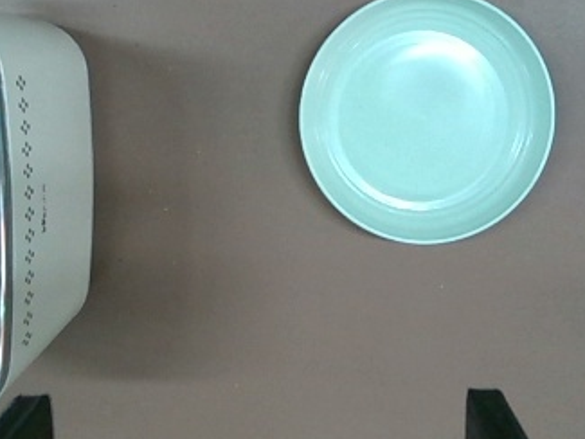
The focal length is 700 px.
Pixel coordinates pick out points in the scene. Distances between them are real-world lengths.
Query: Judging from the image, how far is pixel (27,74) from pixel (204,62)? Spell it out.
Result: sixteen centimetres
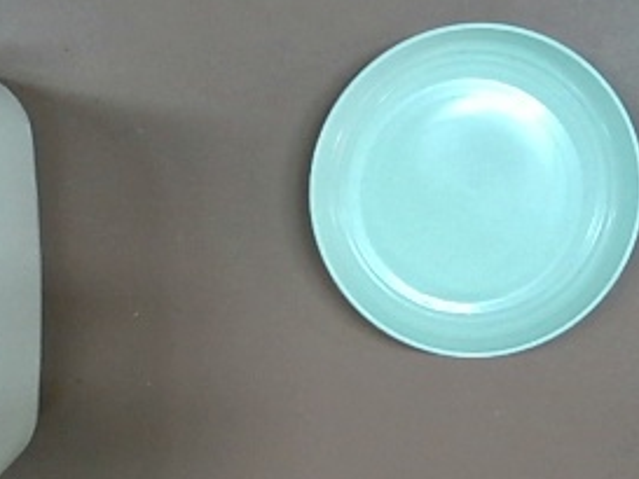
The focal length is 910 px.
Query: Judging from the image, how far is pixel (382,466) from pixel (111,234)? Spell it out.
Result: twenty-three centimetres
